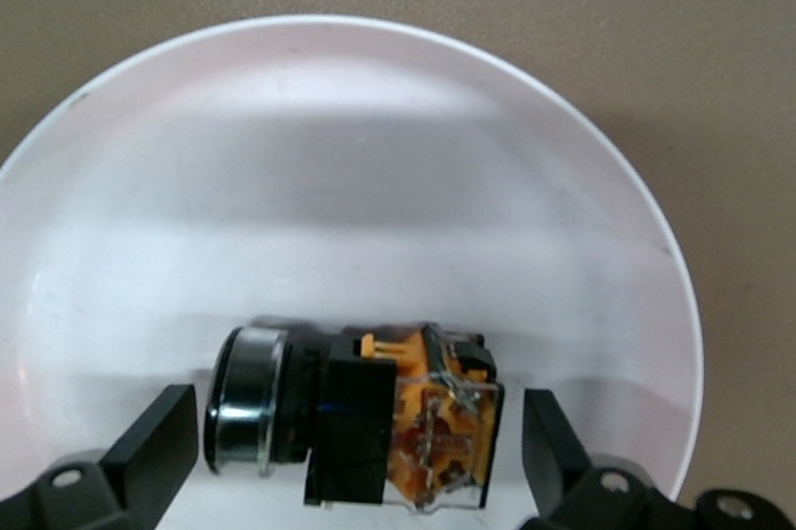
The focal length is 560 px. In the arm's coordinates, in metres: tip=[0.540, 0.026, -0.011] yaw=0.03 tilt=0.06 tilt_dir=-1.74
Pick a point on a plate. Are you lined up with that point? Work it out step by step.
Plate: at (332, 170)
Going straight down, the gripper lands at: (364, 402)
Offset right in the picture ≈ -0.006 m
Offset up in the picture ≈ 0.071 m
Picture right, in the arm's axes = (cos(yaw), sin(yaw)) = (cos(0.03), sin(0.03)) = (1.000, 0.030)
Picture up, in the arm's axes = (-sin(yaw), cos(yaw)) = (-0.030, 1.000)
Move = offset right * picture right + offset up * picture up = -0.006 * (1.000, 0.030) + 0.071 * (-0.030, 1.000) = (-0.008, 0.071) m
Target = tip + move = (0.540, 0.026) + (-0.008, 0.071) = (0.532, 0.097) m
Length of the move = sqrt((-0.008)^2 + 0.071^2) = 0.071 m
Lined up (within 0.02 m)? 0.071 >= 0.02, so no
